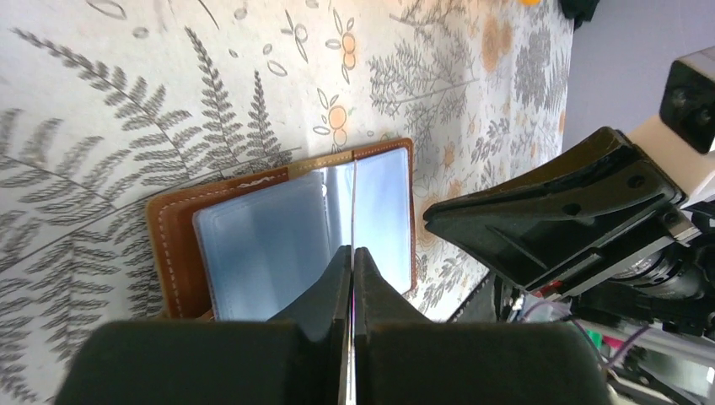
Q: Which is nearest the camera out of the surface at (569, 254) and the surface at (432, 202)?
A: The surface at (569, 254)
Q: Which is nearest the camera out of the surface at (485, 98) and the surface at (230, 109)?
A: The surface at (230, 109)
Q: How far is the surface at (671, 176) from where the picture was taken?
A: About 195 mm
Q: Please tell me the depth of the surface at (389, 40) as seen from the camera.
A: About 203 mm
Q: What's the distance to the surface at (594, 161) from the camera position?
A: About 209 mm
